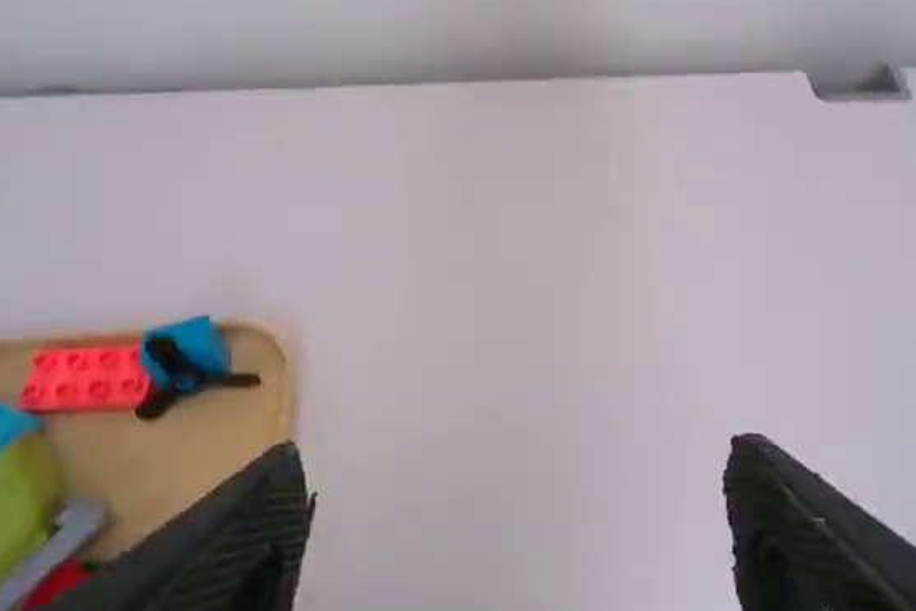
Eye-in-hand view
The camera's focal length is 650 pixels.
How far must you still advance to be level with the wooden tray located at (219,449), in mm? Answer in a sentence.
Moving straight along its axis, the tool tip reaches the level of the wooden tray located at (219,449) after 164 mm.

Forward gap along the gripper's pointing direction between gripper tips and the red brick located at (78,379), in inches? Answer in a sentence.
In the gripper's forward direction, the gap from the tips to the red brick located at (78,379) measures 7.4 in.

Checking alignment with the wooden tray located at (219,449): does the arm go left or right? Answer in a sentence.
Aligning the TCP with the wooden tray located at (219,449) requires a shift to the left.

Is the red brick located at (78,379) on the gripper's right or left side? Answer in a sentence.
Horizontally, the red brick located at (78,379) is offset from the gripper to the left.

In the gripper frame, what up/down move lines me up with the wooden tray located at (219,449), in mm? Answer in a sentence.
The TCP, moving up or down in the gripper's own frame to center on the wooden tray located at (219,449), needs to go 155 mm down.

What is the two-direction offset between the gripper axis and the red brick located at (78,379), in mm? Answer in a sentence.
To line the gripper up with the red brick located at (78,379) in its own frame, it should move 220 mm left and 133 mm down.

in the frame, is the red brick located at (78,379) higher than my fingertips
Yes.

